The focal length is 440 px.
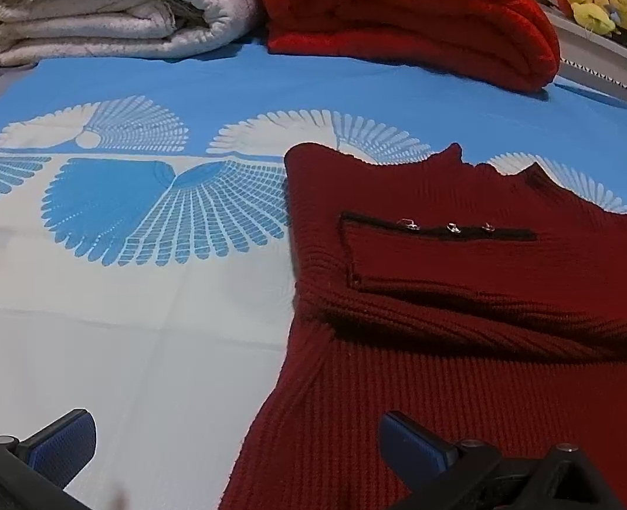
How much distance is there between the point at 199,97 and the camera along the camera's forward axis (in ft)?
1.823

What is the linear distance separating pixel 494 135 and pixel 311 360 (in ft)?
1.583

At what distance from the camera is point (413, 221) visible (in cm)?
32.8

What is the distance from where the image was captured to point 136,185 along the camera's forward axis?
0.390 meters

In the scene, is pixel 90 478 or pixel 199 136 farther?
pixel 199 136

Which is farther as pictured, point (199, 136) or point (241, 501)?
point (199, 136)

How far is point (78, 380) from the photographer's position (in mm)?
231

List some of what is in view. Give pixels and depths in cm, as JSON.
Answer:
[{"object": "bright red blanket", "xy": [404, 4], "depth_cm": 66.1}, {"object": "dark red knitted sweater", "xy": [487, 340], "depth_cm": 25.8}]

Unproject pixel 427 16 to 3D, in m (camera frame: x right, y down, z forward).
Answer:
(0.215, -0.424, 0.679)

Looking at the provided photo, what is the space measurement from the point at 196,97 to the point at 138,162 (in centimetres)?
18.2

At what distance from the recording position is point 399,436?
4.86 inches

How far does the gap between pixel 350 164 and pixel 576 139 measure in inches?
19.72

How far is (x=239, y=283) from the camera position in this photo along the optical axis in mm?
307

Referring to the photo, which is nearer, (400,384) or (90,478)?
(90,478)

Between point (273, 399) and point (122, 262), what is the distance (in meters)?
0.166

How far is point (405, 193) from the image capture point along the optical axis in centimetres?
36.5

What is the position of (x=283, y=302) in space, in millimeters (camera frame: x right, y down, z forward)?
(-20, 32, 298)

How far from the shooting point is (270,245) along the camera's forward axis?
341 mm
